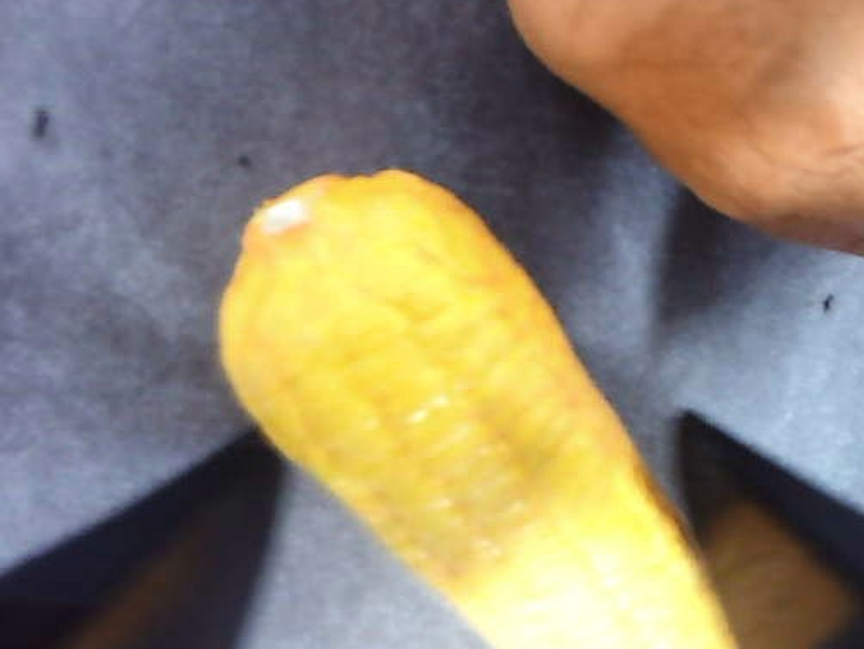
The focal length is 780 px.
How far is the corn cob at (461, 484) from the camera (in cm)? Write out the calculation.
Actual size ≈ 3.6 cm
Edge pixels: (386, 545), (591, 380)
Apparent size = √((591 - 386)² + (545 - 380)²) = 263 px
Distance from the camera = focal length × actual size / apparent size = 780 × 3.6 / 263 = 10.7 cm
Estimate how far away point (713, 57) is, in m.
0.097
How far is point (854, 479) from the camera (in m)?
0.175
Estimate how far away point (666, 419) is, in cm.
15.8
